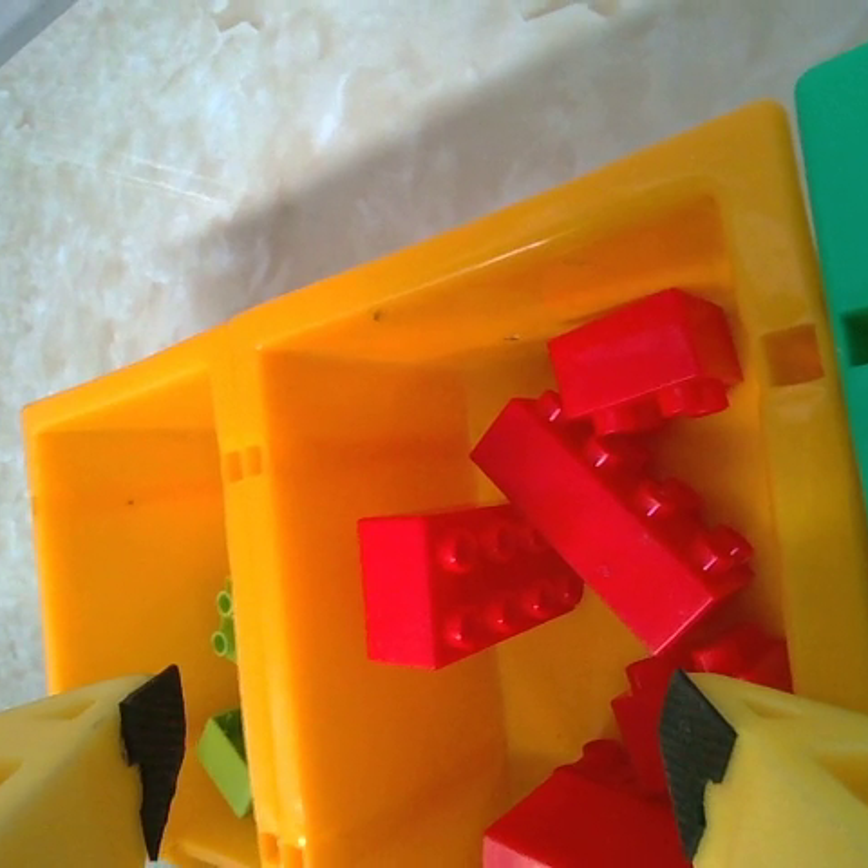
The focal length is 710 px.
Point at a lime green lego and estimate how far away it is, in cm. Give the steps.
Position in the image: (223, 740)
Edges: (216, 717), (229, 803)
Size in the image = √((229 − 216)² + (803 − 717)²) = 87 px
Actual size ≈ 3.0 cm
Depth = focal length × actual size / size in the image = 710 × 3.0 / 87 = 24.5 cm
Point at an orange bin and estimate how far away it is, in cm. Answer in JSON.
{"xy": [239, 451], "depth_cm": 16.6}
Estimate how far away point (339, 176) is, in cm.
25.4
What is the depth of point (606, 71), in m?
0.189
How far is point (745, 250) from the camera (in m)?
0.095
